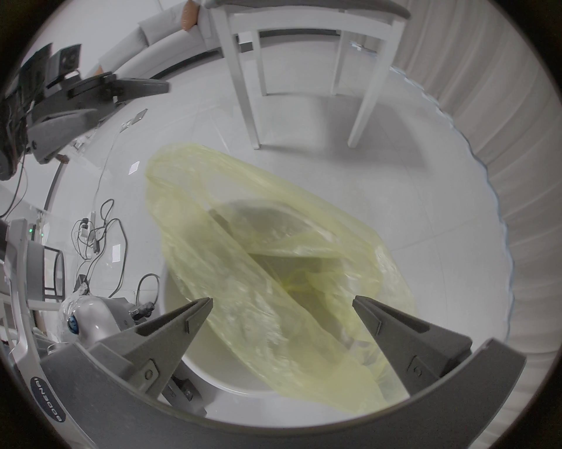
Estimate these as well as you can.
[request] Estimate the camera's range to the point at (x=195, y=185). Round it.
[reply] roughly 36 centimeters
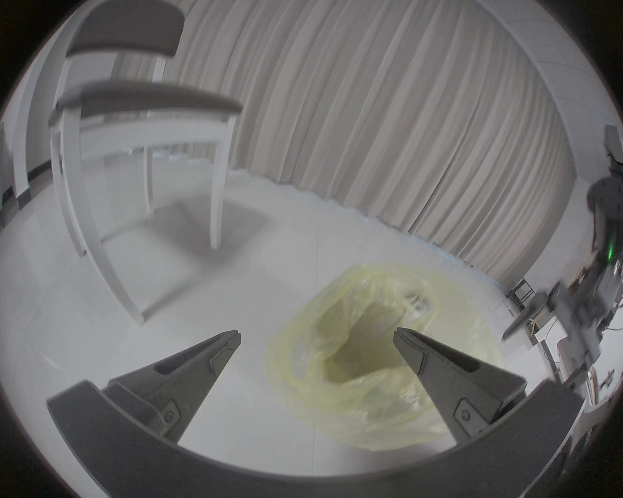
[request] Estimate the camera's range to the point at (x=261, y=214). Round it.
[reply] roughly 56 centimeters
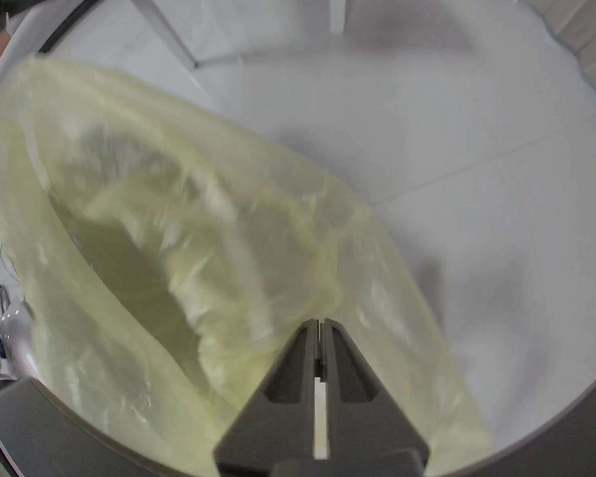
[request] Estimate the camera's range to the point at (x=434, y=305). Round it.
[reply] roughly 23 centimeters
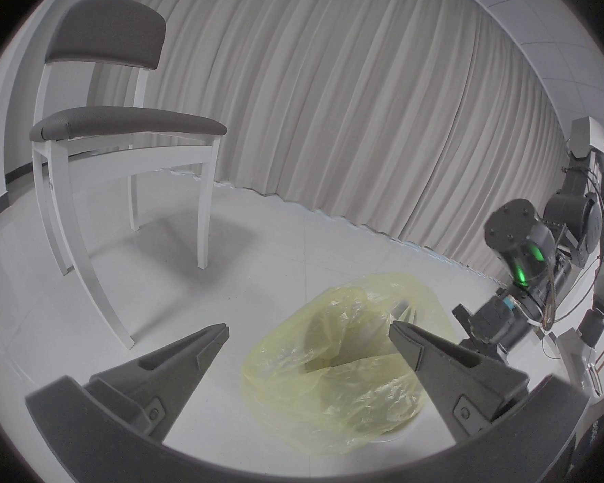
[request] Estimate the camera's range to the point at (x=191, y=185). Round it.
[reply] roughly 103 centimeters
